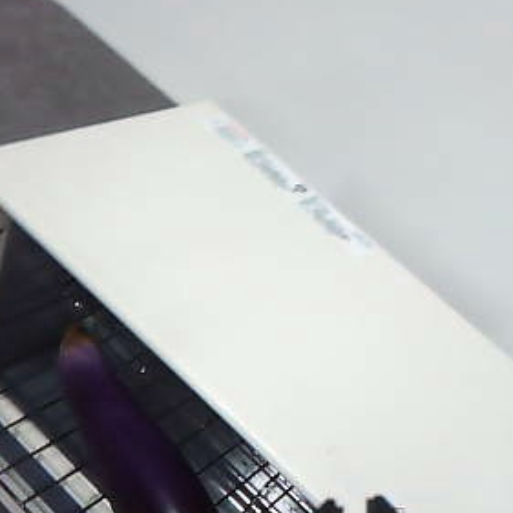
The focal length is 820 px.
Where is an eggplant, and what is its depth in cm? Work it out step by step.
Pixel: (139, 459)
Opposite edges: (101, 485), (173, 442)
Size in the image = √((173 - 101)² + (485 - 442)²) = 84 px
Physical size ≈ 4.9 cm
Depth = focal length × physical size / size in the image = 820 × 4.9 / 84 = 47.8 cm
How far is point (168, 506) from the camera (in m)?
0.462
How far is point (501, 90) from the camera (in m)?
0.749
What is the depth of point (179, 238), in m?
0.480
